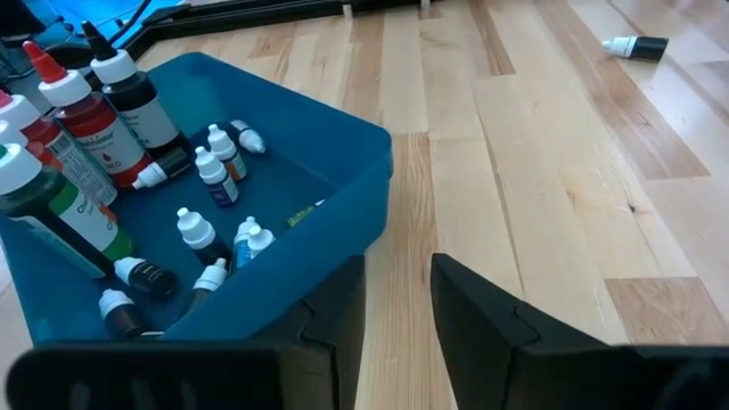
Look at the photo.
To aim the arm at the small whitish bottle near 223,148, jog it 12 centimetres left and 0 centimetres up.
